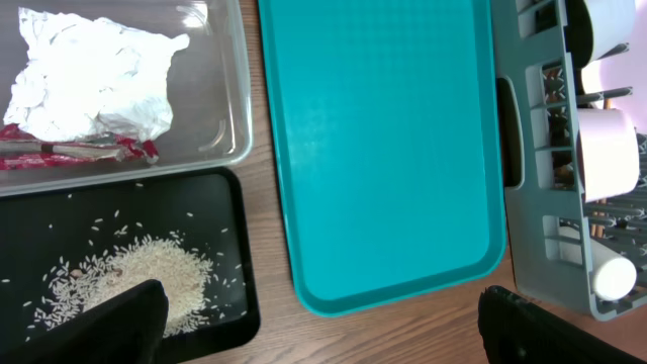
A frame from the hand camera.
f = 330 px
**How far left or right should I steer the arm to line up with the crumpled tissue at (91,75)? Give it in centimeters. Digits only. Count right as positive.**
-20.2

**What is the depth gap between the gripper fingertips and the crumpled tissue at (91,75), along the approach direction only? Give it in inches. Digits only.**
8.8

